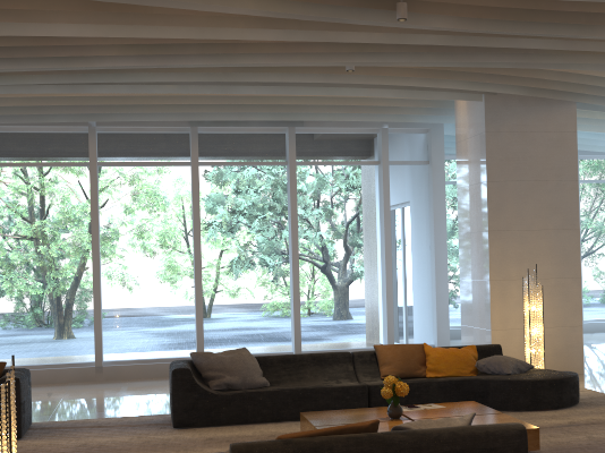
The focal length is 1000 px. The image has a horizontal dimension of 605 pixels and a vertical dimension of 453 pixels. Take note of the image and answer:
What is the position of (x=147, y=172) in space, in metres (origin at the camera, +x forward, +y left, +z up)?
(14.52, 2.16, 0.75)

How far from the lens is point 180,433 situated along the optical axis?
930 centimetres

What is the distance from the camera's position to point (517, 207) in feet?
41.1

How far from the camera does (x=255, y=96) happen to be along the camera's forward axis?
13.5 meters

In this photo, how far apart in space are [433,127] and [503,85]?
10.2 ft

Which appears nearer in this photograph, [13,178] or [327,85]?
[327,85]

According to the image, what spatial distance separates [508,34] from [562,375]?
3414mm

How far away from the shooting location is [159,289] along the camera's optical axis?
14.5 meters

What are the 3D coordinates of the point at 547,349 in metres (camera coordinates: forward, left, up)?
(12.52, -3.12, -1.56)

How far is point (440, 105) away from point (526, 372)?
4889 millimetres

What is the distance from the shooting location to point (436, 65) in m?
10.2

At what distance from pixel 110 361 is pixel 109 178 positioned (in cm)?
256

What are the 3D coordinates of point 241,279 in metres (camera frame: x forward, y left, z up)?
(14.66, 0.86, -0.76)

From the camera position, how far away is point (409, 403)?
32.4ft

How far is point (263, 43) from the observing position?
9.87 metres

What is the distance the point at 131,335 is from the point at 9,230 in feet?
7.16

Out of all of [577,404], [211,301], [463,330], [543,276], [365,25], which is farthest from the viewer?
[211,301]

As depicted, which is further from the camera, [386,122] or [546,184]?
[386,122]

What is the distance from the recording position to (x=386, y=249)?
14.8m

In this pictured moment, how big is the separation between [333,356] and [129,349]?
477cm

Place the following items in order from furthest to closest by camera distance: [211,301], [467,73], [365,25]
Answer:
[211,301] > [467,73] > [365,25]

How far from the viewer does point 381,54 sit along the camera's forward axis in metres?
9.94

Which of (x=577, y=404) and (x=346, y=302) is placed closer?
(x=577, y=404)
